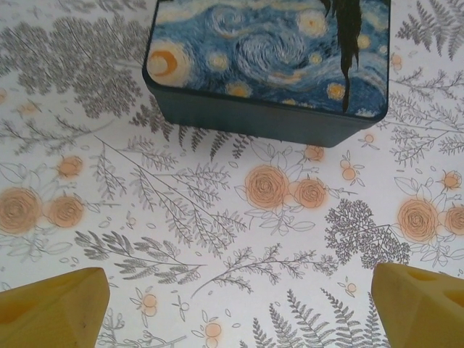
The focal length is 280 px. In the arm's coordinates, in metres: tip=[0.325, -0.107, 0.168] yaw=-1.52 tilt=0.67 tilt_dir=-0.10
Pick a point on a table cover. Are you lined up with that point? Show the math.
Table cover: at (229, 239)
Where the gripper would land, going straight down: (218, 250)
Offset right in the picture ≈ 0.009 m
Offset up in the picture ≈ 0.010 m
Picture right, in the arm's axes = (cos(yaw), sin(yaw)) = (cos(-1.52), sin(-1.52)) = (0.051, -0.999)
Picture up, in the arm's axes = (-sin(yaw), cos(yaw)) = (0.999, 0.051)
Move = offset right × picture right + offset up × picture up = 0.009 × (0.051, -0.999) + 0.010 × (0.999, 0.051) = (0.010, -0.008) m
Goal = tip + move = (0.325, -0.107) + (0.010, -0.008) = (0.335, -0.115) m
Length of the move = √(0.010² + (-0.008)²) = 0.013 m
Lined up (within 0.02 m)? 0.013 < 0.02, so yes
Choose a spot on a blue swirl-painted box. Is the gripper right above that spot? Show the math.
Blue swirl-painted box: at (293, 70)
Where the gripper would land, going straight down: (218, 250)
Offset right in the picture ≈ 0.049 m
Offset up in the picture ≈ 0.126 m
Picture right, in the arm's axes = (cos(yaw), sin(yaw)) = (cos(-1.52), sin(-1.52)) = (0.051, -0.999)
Picture up, in the arm's axes = (-sin(yaw), cos(yaw)) = (0.999, 0.051)
Move = offset right × picture right + offset up × picture up = 0.049 × (0.051, -0.999) + 0.126 × (0.999, 0.051) = (0.128, -0.043) m
Goal = tip + move = (0.325, -0.107) + (0.128, -0.043) = (0.453, -0.150) m
Length of the move = √(0.128² + (-0.043)²) = 0.135 m
Lined up (within 0.02 m)? 0.135 ≥ 0.02, so no
